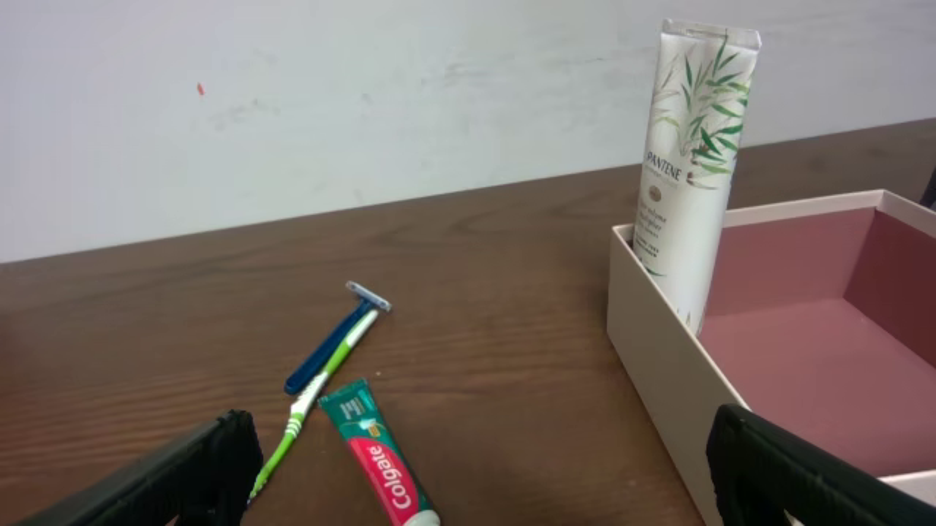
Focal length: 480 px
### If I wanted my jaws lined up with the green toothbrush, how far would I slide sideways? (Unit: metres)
left 0.114 m

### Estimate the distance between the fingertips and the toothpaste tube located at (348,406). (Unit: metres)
0.241 m

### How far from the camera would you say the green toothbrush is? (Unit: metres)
0.322 m

